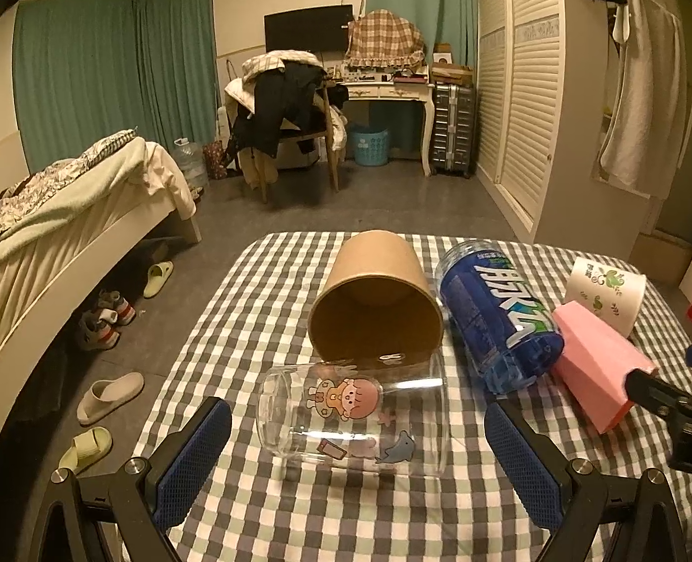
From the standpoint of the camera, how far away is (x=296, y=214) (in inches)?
68.01

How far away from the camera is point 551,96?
0.94 meters

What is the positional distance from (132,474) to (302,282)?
26.7 cm

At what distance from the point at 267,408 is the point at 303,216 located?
63.76 inches

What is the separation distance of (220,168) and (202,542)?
2.85 meters

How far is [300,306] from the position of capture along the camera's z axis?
286 mm

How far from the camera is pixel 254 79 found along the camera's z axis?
4.250 ft

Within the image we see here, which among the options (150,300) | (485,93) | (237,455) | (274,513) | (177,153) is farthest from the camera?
(177,153)

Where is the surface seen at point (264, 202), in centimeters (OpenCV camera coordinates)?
(-52.1, -50.9, 190.3)

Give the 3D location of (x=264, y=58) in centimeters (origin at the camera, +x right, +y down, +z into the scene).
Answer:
(-41.6, -114.1, 123.4)

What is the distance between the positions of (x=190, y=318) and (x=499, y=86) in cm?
215.1

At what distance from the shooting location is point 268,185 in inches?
86.06

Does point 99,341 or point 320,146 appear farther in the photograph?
point 320,146

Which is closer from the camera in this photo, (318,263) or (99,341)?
(318,263)

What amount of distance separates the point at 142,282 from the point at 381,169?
188.3 cm

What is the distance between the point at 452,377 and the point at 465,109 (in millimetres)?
2235

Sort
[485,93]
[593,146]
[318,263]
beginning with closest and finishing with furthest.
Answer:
[318,263] < [593,146] < [485,93]

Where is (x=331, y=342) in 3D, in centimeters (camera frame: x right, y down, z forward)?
(-1.0, 4.3, 21.6)

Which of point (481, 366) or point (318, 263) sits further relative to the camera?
point (318, 263)

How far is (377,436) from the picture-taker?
12.9cm

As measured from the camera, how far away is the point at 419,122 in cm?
222.0

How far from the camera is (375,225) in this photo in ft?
5.13

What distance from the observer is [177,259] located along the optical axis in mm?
1424
